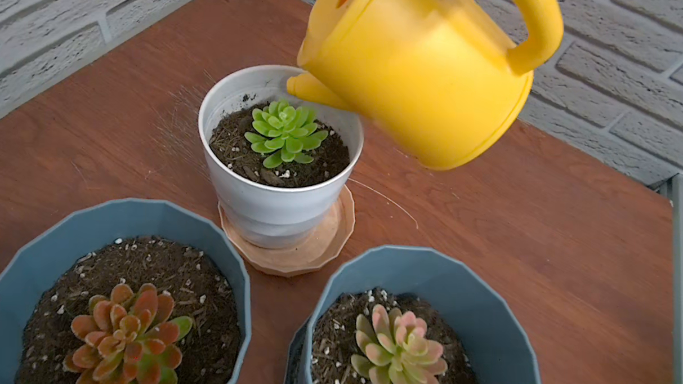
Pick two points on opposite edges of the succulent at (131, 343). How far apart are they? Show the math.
Actual span ≈ 6.3 cm
Opposite edges: (72, 331), (181, 353)
Span in the image = √((181 - 72)² + (353 - 331)²) = 111 px
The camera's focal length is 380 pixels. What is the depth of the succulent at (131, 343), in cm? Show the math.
Distance = focal length · actual span / span in the image = 380 · 6.3 / 111 = 21.6 cm
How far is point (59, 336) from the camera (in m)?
0.233
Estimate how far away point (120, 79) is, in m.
0.465
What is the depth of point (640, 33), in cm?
46.3
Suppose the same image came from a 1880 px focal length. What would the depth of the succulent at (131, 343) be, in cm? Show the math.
Distance = focal length · actual span / span in the image = 1880 · 6.3 / 111 = 106.7 cm
